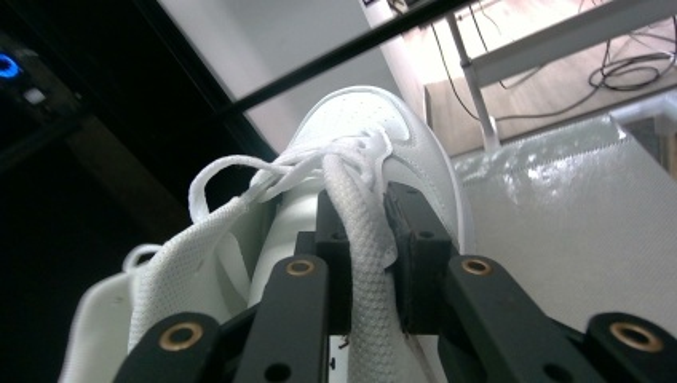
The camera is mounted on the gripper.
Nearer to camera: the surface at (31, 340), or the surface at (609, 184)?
surface at (609, 184)
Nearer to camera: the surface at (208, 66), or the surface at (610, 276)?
surface at (610, 276)
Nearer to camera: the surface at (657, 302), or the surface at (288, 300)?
surface at (288, 300)
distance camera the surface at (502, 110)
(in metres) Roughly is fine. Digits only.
1.76
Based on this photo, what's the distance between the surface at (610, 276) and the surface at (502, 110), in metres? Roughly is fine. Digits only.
1.80
